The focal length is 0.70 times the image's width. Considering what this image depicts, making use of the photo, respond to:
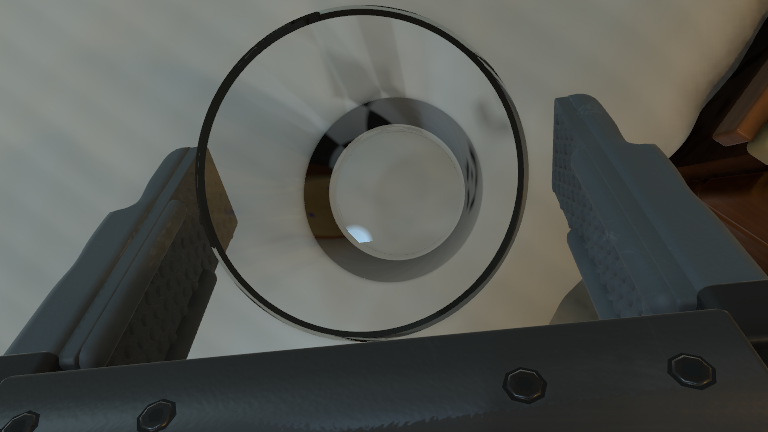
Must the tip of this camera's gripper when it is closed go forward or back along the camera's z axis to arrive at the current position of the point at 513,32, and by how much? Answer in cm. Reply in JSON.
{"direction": "forward", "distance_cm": 8.1}

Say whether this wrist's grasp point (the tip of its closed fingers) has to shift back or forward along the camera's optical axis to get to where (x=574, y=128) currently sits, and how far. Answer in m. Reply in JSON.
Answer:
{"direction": "back", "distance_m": 0.028}

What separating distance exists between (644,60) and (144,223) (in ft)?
0.689

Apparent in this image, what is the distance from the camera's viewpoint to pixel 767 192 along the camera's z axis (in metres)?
0.298

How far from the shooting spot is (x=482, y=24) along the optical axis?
0.770ft

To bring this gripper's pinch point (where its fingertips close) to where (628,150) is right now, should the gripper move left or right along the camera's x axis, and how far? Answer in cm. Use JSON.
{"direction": "right", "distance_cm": 5.2}

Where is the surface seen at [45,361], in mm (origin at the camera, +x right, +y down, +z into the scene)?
(-55, 24, 87)

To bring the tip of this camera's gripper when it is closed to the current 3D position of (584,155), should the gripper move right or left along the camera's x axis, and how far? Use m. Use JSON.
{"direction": "right", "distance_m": 0.044}

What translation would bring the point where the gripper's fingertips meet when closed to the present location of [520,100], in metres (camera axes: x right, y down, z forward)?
(0.060, -0.036, 0.080)

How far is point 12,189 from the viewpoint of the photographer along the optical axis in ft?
0.849

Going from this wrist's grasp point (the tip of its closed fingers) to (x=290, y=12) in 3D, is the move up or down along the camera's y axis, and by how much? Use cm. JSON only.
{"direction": "up", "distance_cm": 7.8}

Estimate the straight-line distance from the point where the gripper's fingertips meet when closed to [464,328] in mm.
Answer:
118

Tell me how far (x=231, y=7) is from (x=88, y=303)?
0.609 ft

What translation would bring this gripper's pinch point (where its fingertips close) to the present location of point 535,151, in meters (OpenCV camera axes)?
(0.066, -0.014, 0.081)

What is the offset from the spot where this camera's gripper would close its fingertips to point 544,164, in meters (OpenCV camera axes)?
(0.071, -0.008, 0.082)

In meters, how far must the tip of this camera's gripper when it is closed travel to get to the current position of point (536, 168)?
0.106

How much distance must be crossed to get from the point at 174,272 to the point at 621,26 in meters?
0.204

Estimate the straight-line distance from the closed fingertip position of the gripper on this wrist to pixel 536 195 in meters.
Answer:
0.109

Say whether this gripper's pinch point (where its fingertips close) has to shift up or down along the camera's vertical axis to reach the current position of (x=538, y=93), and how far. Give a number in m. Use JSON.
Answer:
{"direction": "up", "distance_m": 0.039}

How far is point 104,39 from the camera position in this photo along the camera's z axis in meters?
0.252
